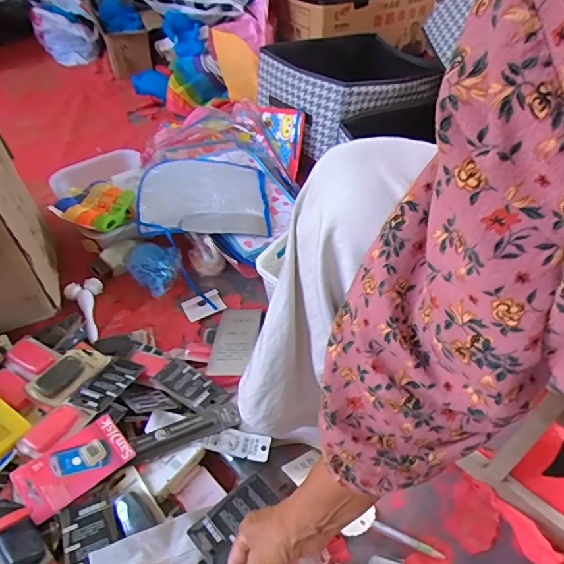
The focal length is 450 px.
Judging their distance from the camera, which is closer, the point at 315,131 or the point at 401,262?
the point at 401,262

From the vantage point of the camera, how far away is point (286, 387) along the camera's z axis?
19.14 inches

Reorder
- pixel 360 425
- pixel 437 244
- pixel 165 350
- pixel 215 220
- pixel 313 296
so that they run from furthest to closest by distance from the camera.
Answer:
pixel 215 220, pixel 165 350, pixel 313 296, pixel 360 425, pixel 437 244

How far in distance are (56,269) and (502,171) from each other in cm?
86.9

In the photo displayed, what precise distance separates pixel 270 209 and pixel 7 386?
566 mm

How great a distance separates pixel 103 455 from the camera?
0.575 meters

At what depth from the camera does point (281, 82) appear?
1.035 metres

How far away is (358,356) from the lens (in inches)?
12.48

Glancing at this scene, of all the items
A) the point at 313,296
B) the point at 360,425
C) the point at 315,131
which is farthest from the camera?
the point at 315,131

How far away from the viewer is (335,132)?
97.9cm

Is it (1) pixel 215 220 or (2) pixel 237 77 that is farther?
(2) pixel 237 77

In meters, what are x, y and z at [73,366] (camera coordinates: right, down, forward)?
(-0.306, 0.123, 0.663)

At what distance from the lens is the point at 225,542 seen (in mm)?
530

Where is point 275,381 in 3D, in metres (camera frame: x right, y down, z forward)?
(-0.007, 0.105, 0.473)

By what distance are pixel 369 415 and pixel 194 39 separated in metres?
1.467

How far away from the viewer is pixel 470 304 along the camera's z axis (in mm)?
220

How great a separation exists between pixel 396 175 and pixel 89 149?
1.157 meters

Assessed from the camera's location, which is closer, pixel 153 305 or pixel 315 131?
pixel 153 305

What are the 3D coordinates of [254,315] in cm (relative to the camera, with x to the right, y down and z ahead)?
(-4.8, 6.0, 80.0)

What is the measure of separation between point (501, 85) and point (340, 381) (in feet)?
0.734

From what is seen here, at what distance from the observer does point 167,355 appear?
0.742 m

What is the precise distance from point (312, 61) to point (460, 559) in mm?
1100

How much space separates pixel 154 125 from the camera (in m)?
1.286
